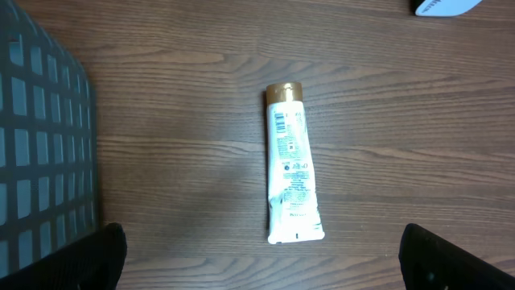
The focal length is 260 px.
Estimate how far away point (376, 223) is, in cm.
38.7
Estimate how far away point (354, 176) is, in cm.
38.5
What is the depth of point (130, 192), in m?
0.35
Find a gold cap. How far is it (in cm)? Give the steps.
Location: (285, 92)
Edge pixels: (267, 95), (302, 90)
Apparent size = √((302 - 267)² + (95 - 90)²) = 35 px
True size ≈ 4.6 cm
Distance from the camera = focal length × true size / apparent size = 260 × 4.6 / 35 = 34.2 cm
